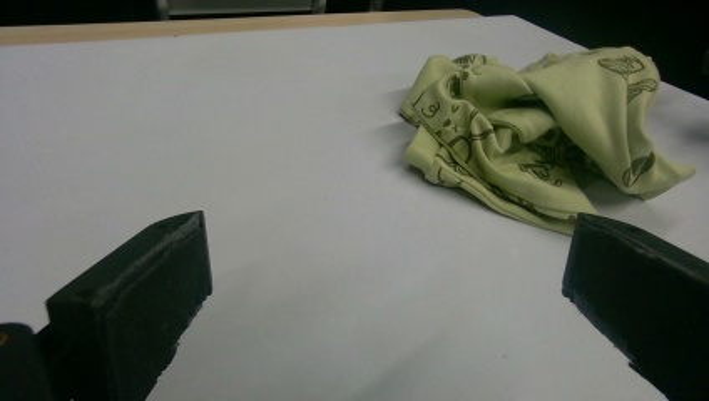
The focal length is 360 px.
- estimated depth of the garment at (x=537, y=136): 239 millimeters
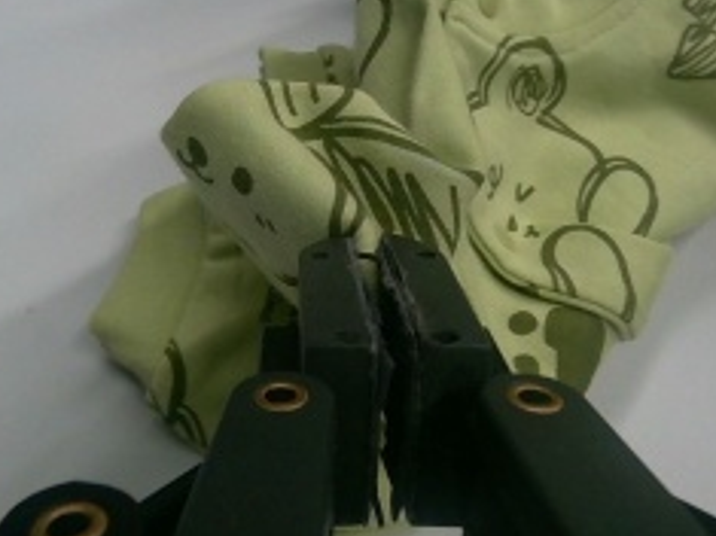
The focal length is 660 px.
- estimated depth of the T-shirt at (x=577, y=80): 204 millimeters
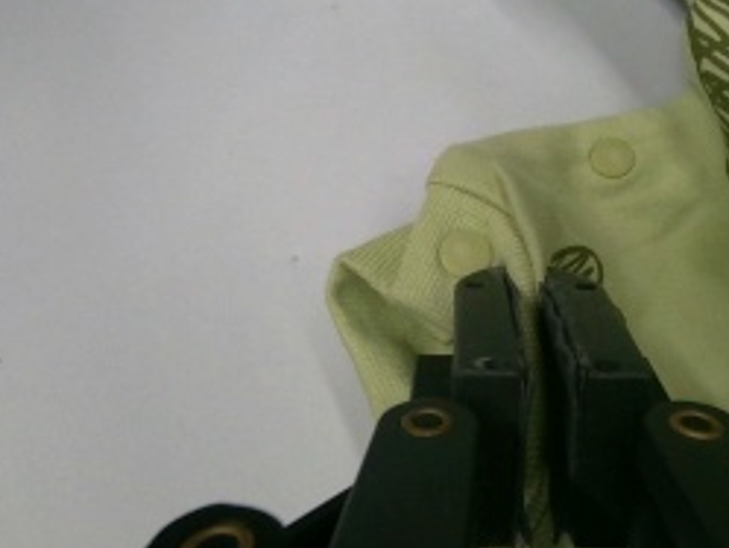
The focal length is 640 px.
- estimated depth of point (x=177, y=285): 156 millimeters
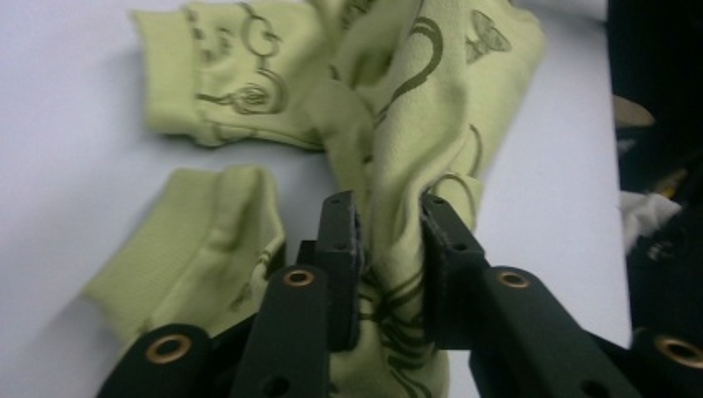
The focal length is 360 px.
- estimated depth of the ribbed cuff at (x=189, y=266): 112 millimeters
